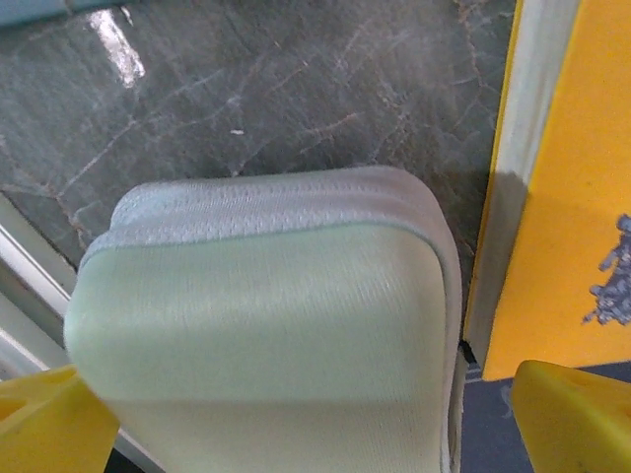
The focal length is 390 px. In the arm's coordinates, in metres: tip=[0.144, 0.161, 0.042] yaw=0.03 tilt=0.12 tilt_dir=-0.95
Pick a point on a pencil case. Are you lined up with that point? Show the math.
Pencil case: pixel (267, 315)
Where the gripper would land: (321, 378)
Gap right in the picture ~ -0.010 m
Gap up in the picture ~ 0.035 m
Picture right, in the arm's axes = (cos(yaw), sin(yaw)) = (cos(0.03), sin(0.03)) = (1.000, 0.030)
Picture up, in the arm's axes = (-sin(yaw), cos(yaw)) = (-0.030, 1.000)
Move = gap right * picture right + gap up * picture up = -0.010 * (1.000, 0.030) + 0.035 * (-0.030, 1.000) = (-0.011, 0.035) m
Target = tip + move = (0.144, 0.161) + (-0.011, 0.035) = (0.133, 0.196) m
Distance to move = sqrt((-0.011)**2 + 0.035**2) = 0.037 m
Lined up (within 0.02 m)? 0.037 >= 0.02, so no
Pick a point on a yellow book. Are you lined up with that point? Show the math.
Yellow book: pixel (562, 197)
Where the gripper would land: (321, 378)
Gap right in the picture ~ 0.057 m
Gap up in the picture ~ 0.039 m
Picture right, in the arm's axes = (cos(yaw), sin(yaw)) = (cos(0.03), sin(0.03)) = (1.000, 0.030)
Picture up, in the arm's axes = (-sin(yaw), cos(yaw)) = (-0.030, 1.000)
Move = gap right * picture right + gap up * picture up = 0.057 * (1.000, 0.030) + 0.039 * (-0.030, 1.000) = (0.056, 0.041) m
Target = tip + move = (0.144, 0.161) + (0.056, 0.041) = (0.200, 0.202) m
Distance to move = sqrt(0.056**2 + 0.041**2) = 0.069 m
Lined up (within 0.02 m)? 0.069 >= 0.02, so no
